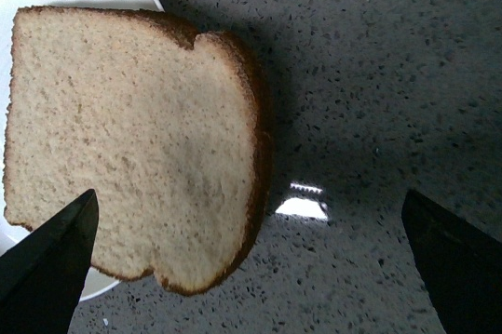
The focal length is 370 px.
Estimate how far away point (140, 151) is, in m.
0.137
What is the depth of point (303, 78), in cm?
14.3
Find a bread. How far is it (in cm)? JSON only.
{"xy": [136, 108], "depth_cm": 13.7}
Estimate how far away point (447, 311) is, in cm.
8.4
